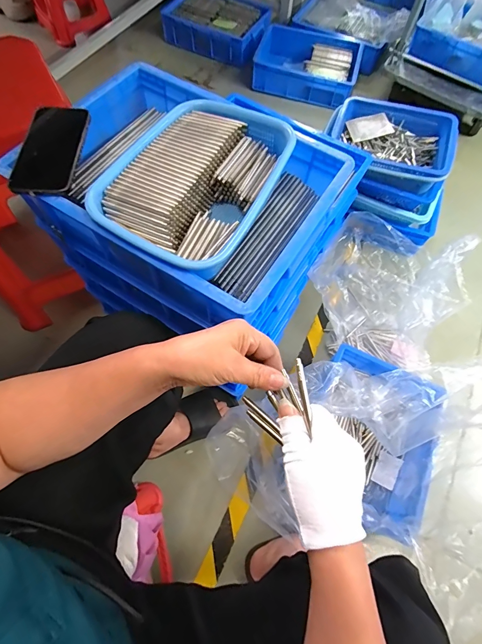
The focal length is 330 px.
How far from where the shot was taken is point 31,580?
23.0 centimetres

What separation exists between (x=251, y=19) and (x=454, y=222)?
122.1cm

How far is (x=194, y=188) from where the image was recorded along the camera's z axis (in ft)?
1.506

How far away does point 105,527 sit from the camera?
0.413 m

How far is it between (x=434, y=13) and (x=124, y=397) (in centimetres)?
159.4

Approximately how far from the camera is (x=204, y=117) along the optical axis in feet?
1.673

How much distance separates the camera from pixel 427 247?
1026 millimetres

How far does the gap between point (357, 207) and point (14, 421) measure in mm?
920

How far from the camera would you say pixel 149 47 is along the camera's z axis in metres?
1.333

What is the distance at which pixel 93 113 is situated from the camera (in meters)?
0.517

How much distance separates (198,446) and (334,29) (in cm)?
171.4

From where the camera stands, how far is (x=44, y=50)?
1.414m

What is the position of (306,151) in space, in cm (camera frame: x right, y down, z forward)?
(9.8, -25.6, 49.5)

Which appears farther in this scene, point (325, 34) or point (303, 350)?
point (325, 34)

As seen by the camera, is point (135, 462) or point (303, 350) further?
point (303, 350)

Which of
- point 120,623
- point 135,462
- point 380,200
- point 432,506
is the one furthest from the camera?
point 380,200

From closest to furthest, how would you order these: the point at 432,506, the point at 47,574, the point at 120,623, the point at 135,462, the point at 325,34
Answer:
the point at 47,574, the point at 120,623, the point at 135,462, the point at 432,506, the point at 325,34

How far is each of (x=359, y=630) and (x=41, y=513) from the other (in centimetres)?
32.0

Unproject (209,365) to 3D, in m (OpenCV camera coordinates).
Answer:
(-0.028, 0.040, 0.301)

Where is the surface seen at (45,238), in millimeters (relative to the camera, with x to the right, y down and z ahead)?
(-625, -266, 1051)

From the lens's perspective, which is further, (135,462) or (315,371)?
(315,371)

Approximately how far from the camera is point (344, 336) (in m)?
0.879

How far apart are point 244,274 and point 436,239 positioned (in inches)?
35.39
